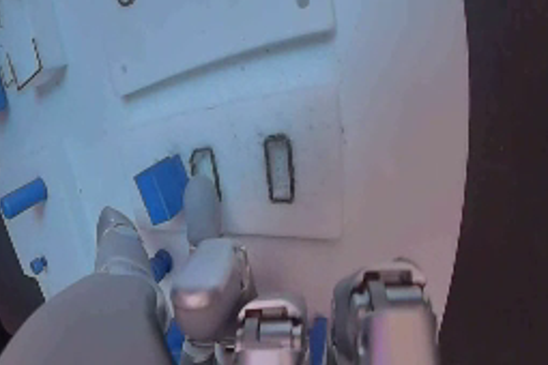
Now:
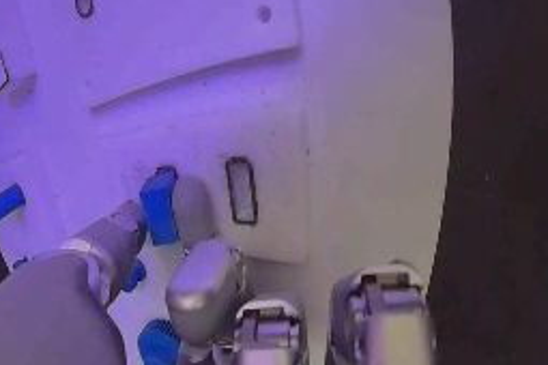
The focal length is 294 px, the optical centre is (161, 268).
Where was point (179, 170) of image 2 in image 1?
[215, 152]
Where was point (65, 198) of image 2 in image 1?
[90, 192]
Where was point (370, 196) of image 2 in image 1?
[400, 170]
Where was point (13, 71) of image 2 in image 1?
[46, 61]
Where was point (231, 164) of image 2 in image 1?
[269, 142]
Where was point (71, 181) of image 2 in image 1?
[98, 173]
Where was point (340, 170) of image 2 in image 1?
[372, 146]
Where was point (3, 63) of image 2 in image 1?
[36, 52]
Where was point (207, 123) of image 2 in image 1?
[246, 103]
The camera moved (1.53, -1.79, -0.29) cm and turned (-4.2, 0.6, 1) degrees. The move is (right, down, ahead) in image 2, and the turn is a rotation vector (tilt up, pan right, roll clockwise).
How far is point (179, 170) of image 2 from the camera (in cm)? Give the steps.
In image 1: (215, 152)
Lens distortion: too large to triangulate
Depth ~ 13.1 cm
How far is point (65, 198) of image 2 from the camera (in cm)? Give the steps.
In image 1: (90, 192)
Lens distortion: too large to triangulate
Depth ~ 20.7 cm
